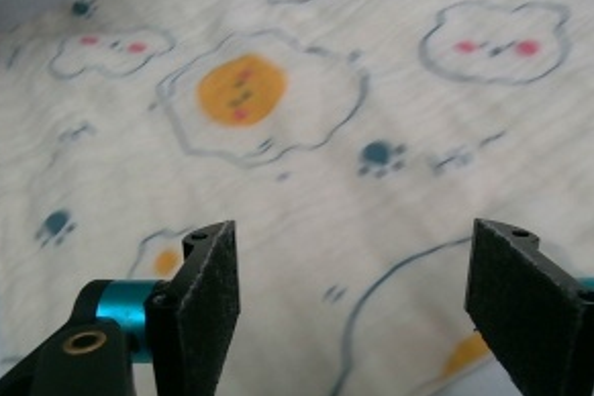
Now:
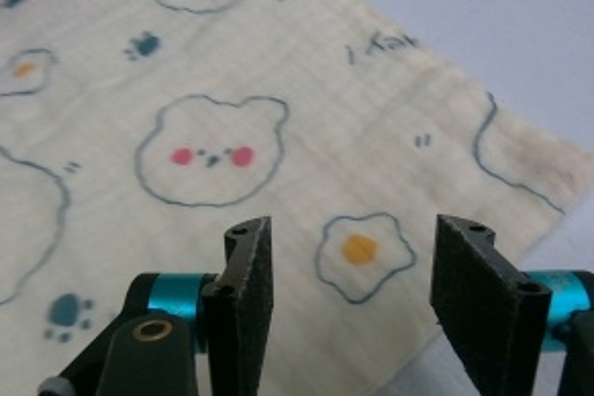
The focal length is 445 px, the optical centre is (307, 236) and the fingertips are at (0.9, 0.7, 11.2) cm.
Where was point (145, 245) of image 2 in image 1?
[445, 109]
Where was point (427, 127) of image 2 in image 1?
out of view
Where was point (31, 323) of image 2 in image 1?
[344, 163]
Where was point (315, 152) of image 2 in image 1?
out of view
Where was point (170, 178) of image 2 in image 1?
[459, 61]
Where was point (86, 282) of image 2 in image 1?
[395, 132]
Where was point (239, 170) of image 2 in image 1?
[527, 57]
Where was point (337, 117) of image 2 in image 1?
out of view
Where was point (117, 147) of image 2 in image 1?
[401, 38]
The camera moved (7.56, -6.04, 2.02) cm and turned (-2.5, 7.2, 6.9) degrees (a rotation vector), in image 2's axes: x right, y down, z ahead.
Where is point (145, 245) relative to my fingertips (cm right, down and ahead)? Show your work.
In image 1: (445, 109)
Lens distortion: small
With the camera's turn undone = (445, 109) rotated by (2.5, -7.2, -6.9) degrees = (370, 79)
Parallax in x = 370 - 145 = 225 px
Pixels from centre = 370 - 307 = 63 px
Depth = (focal length * move right - pixels from centre * move ahead) / parallax = (445 * 7.56 - 63 * 2.02) / 225 = (3364.2 - 127.26) / 225 = 3236.94 / 225 = 14.4 cm
Right of the camera = (x - centre x) * depth / focal length = (145 - 307) * 14.4 / 445 = -5.2 cm
Down from the camera = (y - centre y) * depth / focal length = (245 - 236) * 14.4 / 445 = 0.3 cm
Offset = (right, down, depth) - fingertips = (-5.2, 0.3, 14.4) - (0.9, 0.7, 11.2) = (-6.1, -0.4, 3.2) cm
Between the fingers? no
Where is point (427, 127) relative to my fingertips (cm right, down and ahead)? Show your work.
In image 1: out of view, so can't triangulate
Estimated depth ≈ 14.7 cm
Right of the camera = (x - centre x) * depth / focal length = (427 - 307) * 14.7 / 445 = 4.0 cm
Down from the camera = (y - centre y) * depth / focal length = (127 - 236) * 14.7 / 445 = -3.6 cm
Offset = (right, down, depth) - fingertips = (4.0, -3.6, 14.7) - (0.9, 0.7, 11.2) = (3.1, -4.3, 3.5) cm
Between the fingers? no
